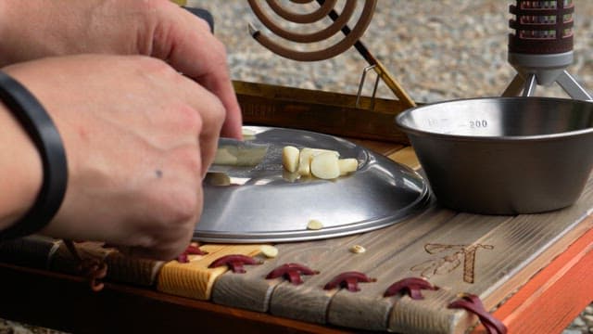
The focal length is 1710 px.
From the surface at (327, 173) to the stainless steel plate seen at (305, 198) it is 4 cm.
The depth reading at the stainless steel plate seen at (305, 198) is 116 cm.
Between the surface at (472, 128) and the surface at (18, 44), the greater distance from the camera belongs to the surface at (472, 128).
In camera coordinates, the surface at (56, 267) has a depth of 113 cm.
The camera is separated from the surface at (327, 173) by 119 cm.
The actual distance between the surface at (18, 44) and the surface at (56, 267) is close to 21 cm.
